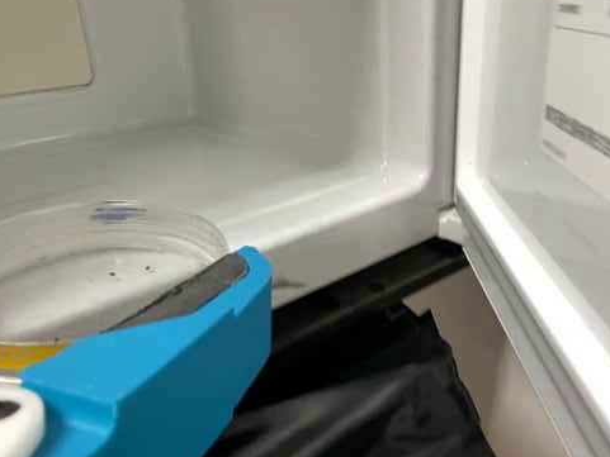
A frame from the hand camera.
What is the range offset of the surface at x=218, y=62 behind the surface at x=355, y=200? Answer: 137 mm
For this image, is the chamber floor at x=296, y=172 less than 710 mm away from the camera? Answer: Yep
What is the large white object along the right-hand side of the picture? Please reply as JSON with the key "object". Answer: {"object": "open microwave door"}
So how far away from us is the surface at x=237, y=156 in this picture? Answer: 385 mm
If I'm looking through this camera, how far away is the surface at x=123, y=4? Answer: 415 mm
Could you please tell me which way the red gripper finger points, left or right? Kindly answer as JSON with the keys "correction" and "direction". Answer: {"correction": "The gripper finger is blue, not red.", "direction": "right"}
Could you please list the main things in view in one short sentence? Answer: In view are a white microwave with its door open, a clear round dish, a blue gripper finger with a dark pad, and some black material below.
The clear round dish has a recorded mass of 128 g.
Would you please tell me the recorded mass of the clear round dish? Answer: It is 128 g.
